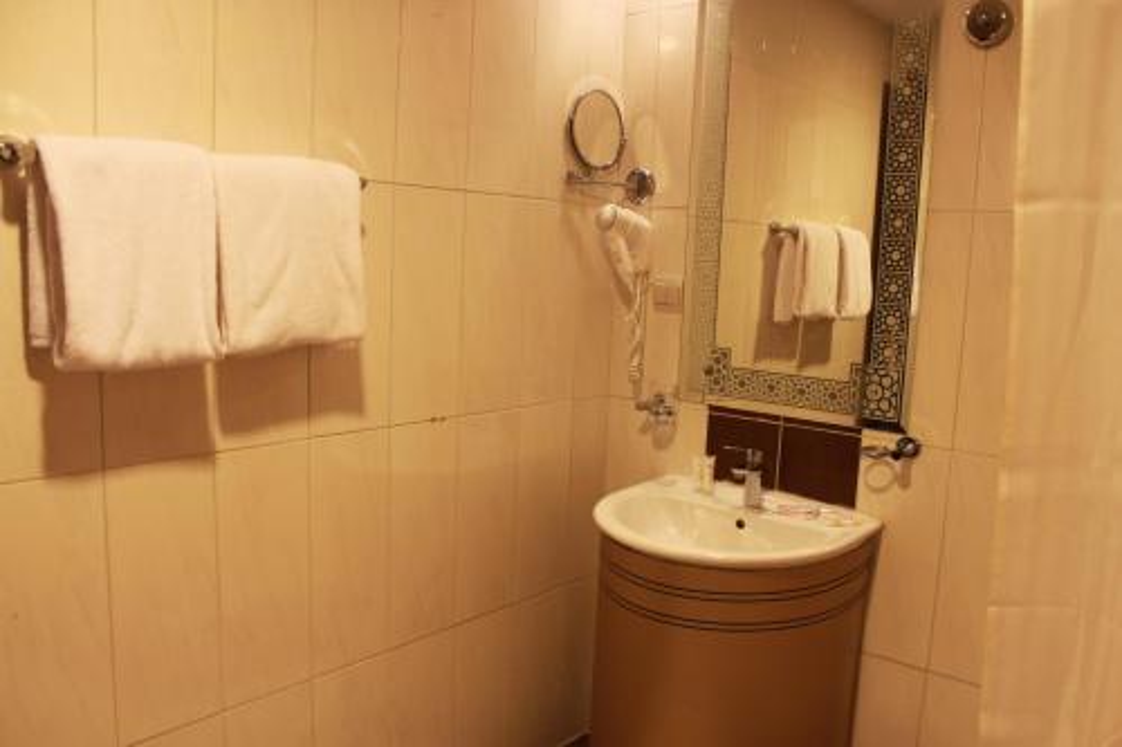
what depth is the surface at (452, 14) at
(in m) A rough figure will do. 2.2 m
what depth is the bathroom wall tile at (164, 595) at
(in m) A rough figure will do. 1.8 m
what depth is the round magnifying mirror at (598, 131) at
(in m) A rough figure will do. 2.5 m
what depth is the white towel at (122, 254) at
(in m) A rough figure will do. 1.7 m
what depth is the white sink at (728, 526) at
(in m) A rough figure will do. 2.3 m
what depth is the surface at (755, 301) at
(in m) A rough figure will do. 2.4 m
